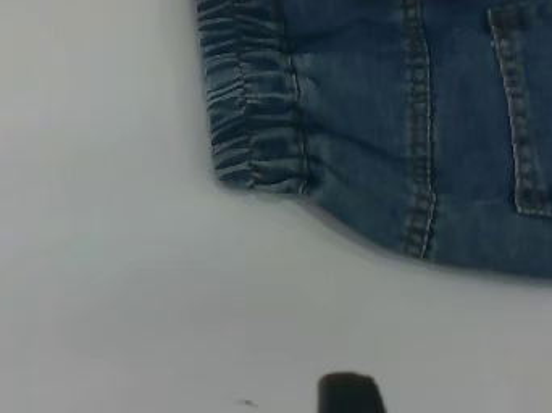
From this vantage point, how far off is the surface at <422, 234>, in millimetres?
442 millimetres
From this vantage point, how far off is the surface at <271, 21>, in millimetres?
482 millimetres
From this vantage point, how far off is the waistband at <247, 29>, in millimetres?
481 millimetres
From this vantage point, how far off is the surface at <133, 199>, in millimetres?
464 millimetres
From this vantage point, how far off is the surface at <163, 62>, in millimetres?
507 millimetres
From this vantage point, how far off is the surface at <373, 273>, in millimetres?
444 millimetres
